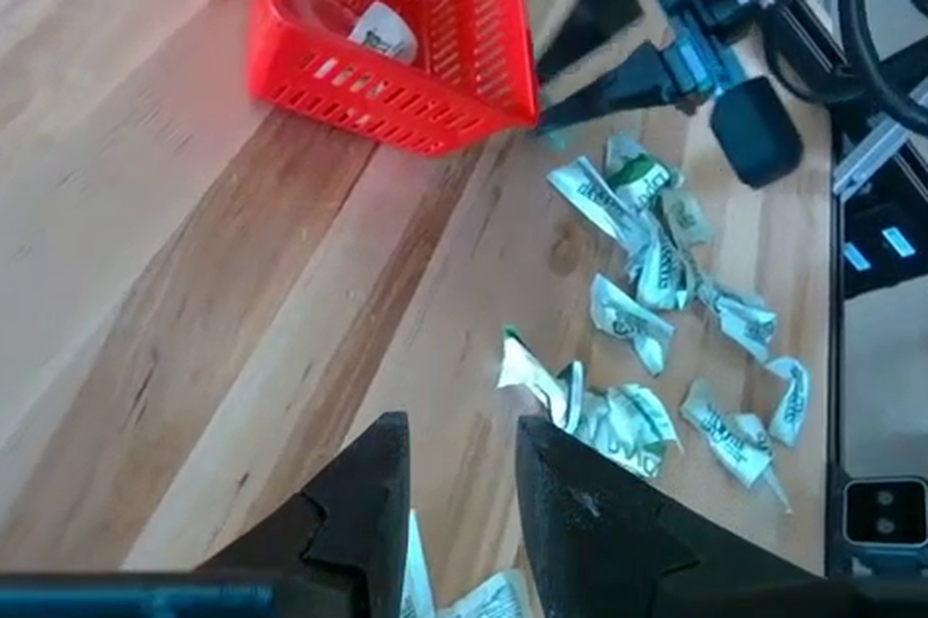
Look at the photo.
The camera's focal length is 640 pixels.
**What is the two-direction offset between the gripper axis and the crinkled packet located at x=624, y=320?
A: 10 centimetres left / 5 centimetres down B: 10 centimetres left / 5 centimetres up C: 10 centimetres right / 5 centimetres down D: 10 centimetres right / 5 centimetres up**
C

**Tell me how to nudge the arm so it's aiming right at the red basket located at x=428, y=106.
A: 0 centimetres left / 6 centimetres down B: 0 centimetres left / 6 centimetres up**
B

